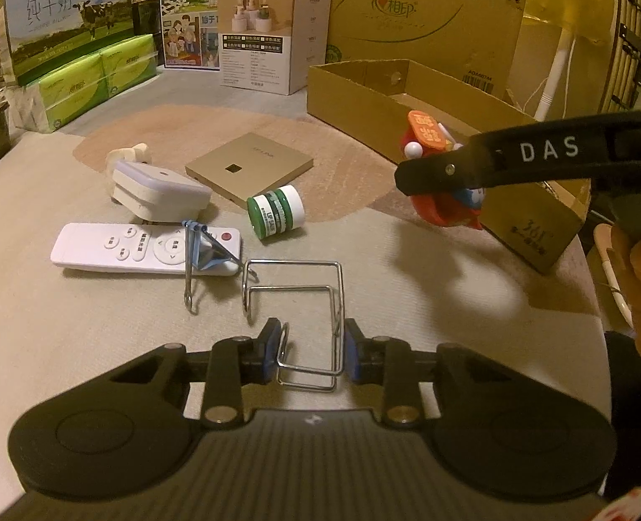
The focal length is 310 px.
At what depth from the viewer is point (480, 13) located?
31.4 cm

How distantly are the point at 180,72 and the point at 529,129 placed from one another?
2.077 feet

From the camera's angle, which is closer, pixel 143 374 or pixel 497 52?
pixel 143 374

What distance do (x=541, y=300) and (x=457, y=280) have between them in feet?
0.268

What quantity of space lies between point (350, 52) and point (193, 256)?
18.42 inches

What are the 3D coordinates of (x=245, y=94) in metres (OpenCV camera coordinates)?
(-0.110, -0.246, 0.407)

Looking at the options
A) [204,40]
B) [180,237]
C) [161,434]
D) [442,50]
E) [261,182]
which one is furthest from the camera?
[204,40]

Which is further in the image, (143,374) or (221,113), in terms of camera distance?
(221,113)

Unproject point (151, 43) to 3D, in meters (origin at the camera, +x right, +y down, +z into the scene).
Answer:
(-0.327, -0.418, 0.428)

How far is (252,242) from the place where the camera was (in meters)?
0.216

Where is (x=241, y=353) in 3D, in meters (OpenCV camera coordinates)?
(-0.027, 0.032, 0.101)

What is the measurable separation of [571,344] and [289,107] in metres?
0.415

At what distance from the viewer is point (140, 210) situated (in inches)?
6.93

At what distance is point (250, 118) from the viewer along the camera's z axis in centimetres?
35.1

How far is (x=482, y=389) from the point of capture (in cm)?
6.5

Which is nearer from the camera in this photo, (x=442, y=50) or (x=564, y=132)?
(x=564, y=132)

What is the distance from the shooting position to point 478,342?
179mm

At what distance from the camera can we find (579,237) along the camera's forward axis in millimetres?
289

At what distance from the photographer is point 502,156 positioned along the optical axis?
8.5 cm

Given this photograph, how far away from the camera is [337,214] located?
0.244 meters

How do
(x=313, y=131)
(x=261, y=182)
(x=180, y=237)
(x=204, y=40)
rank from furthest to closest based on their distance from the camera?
(x=204, y=40)
(x=313, y=131)
(x=261, y=182)
(x=180, y=237)

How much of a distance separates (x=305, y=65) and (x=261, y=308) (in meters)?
0.401

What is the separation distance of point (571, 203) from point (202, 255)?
42.4cm
